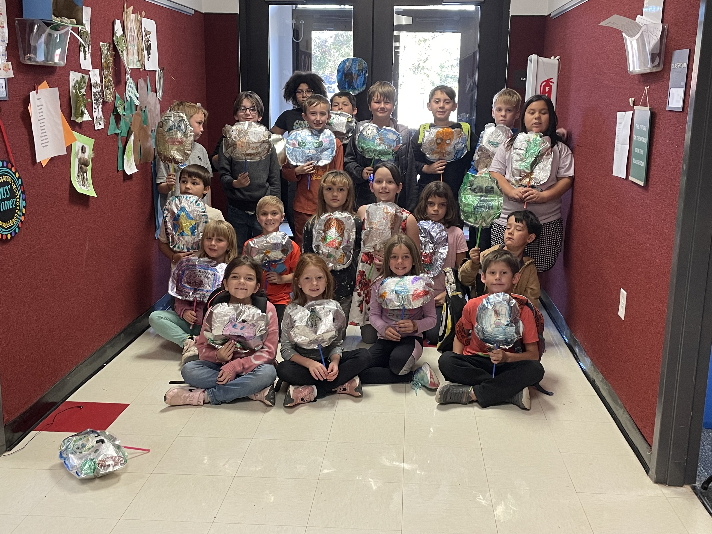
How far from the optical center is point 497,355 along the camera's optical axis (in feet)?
10.1

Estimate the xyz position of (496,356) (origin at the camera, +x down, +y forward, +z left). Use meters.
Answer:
(0.40, 3.08, -0.63)

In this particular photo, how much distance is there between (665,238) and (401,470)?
1300 mm

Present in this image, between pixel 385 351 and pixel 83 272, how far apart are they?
1.54m

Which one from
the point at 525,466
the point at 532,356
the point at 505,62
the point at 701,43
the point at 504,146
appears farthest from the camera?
the point at 505,62

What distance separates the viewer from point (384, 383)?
11.1 ft

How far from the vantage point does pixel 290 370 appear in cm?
319

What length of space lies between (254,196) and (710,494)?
2.88m

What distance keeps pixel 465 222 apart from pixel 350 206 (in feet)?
2.18

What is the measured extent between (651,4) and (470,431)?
6.15 ft

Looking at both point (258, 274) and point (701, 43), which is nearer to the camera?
point (701, 43)

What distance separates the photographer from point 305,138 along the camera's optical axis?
4145mm

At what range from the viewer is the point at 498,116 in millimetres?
4273

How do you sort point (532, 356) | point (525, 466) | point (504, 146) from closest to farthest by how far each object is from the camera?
point (525, 466), point (532, 356), point (504, 146)

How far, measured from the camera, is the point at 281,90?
563 cm

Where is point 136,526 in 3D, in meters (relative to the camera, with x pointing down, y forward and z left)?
(0.84, 2.24, 0.71)

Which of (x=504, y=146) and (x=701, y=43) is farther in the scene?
(x=504, y=146)

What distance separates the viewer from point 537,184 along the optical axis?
151 inches

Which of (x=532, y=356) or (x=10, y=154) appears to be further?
(x=532, y=356)

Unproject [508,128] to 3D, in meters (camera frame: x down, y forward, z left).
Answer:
(-0.83, 4.13, -0.91)

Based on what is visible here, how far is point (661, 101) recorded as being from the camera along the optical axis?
2650 mm

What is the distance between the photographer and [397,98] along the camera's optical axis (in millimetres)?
5633

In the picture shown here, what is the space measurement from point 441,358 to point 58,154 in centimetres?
198
